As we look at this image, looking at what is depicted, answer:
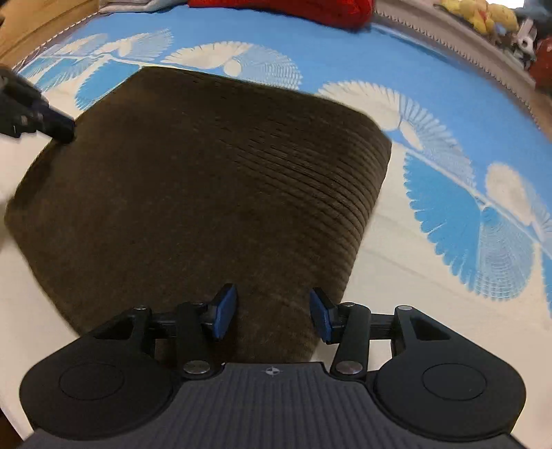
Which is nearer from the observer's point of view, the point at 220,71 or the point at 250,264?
the point at 250,264

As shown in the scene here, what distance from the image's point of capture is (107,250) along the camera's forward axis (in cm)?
15.0

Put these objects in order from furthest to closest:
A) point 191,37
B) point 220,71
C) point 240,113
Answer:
point 191,37, point 220,71, point 240,113

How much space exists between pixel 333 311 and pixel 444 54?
0.84m

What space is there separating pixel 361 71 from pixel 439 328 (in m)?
0.43

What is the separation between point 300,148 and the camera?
161 mm

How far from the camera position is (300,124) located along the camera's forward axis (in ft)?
0.55

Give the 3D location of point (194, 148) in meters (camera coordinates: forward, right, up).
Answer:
(0.171, -0.058, 0.063)

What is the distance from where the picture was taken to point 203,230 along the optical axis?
15.0 cm

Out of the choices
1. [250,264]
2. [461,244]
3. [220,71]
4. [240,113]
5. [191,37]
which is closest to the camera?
[250,264]

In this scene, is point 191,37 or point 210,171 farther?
point 191,37

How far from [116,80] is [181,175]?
0.35 meters

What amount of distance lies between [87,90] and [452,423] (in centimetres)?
55.4

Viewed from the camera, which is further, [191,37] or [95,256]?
[191,37]

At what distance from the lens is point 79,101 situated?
0.30 metres

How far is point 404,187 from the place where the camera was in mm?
245

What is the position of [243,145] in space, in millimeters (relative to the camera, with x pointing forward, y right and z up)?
(167, -22, 62)

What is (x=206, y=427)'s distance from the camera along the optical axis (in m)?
0.04

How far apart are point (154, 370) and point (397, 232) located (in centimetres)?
22.3

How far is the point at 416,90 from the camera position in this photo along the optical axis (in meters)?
0.35

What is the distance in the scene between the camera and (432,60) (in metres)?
0.44

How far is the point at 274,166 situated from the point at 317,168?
0.03m

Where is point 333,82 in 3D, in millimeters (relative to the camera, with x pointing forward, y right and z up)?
(328, 87, 230)
